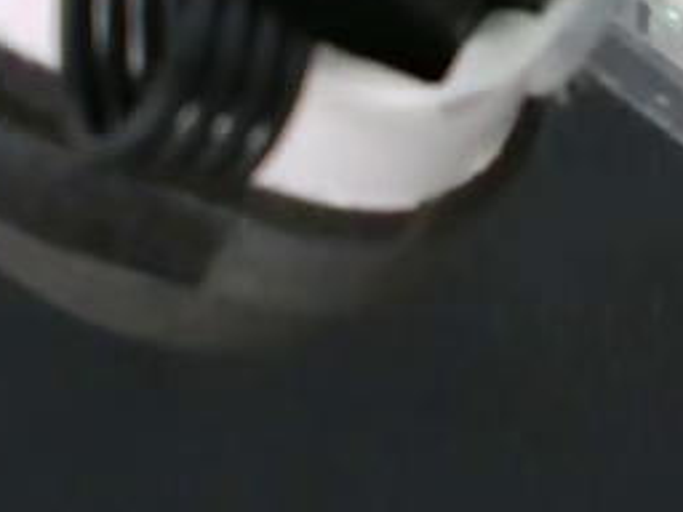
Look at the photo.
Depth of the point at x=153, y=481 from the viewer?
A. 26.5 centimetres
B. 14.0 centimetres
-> A.
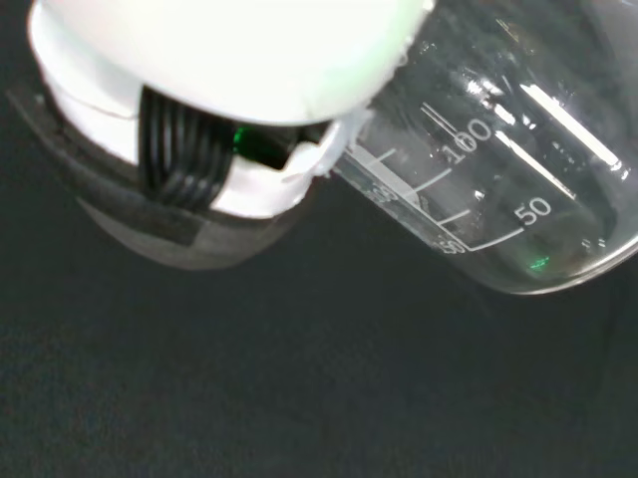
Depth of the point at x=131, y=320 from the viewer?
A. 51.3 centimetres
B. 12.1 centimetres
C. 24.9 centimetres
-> C.
